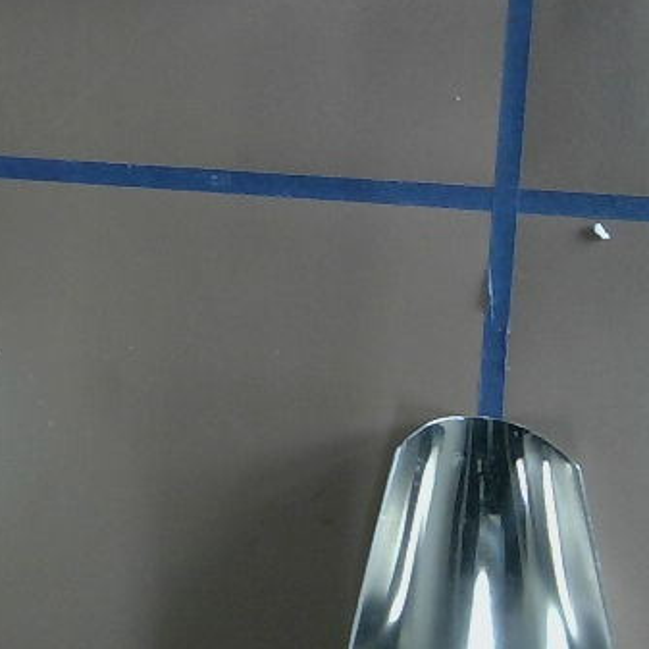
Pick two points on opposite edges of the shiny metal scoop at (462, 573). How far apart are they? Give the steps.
Real size: about 8.8 cm
Edges: (364, 573), (597, 573)
Size in the image = 597 - 364 = 233 px
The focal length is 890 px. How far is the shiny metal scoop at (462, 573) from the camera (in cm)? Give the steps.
Distance = focal length * real size / size in the image = 890 * 8.8 / 233 = 33.6 cm
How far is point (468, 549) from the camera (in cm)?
34.1
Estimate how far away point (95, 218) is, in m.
0.389
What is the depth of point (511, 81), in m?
0.369
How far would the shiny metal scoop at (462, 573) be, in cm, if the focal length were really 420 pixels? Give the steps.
Distance = focal length * real size / size in the image = 420 * 8.8 / 233 = 15.9 cm
